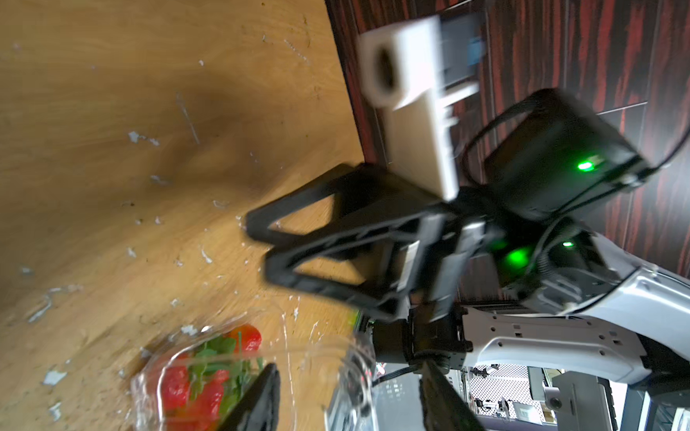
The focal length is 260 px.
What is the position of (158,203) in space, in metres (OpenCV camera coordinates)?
(-0.116, -0.007, 0.161)

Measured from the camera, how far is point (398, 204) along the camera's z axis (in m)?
0.138

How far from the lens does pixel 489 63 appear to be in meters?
0.523

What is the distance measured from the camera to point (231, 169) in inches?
8.71

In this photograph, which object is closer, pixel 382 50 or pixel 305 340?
pixel 382 50

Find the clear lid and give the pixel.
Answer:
(337, 369)

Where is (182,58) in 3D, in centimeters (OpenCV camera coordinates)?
(-11.7, -10.5, 19.0)

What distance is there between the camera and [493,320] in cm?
35.7

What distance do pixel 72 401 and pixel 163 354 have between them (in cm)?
4.0

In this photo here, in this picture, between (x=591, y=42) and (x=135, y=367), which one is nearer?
(x=135, y=367)

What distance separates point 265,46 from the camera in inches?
11.47

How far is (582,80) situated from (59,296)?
2.438ft

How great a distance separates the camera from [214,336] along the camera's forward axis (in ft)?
0.601

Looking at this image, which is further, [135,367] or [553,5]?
[553,5]

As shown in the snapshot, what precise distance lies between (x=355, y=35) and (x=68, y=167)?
1.833ft

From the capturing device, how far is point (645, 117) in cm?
51.5

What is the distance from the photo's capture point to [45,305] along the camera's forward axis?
110 millimetres

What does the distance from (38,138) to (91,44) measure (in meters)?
0.058
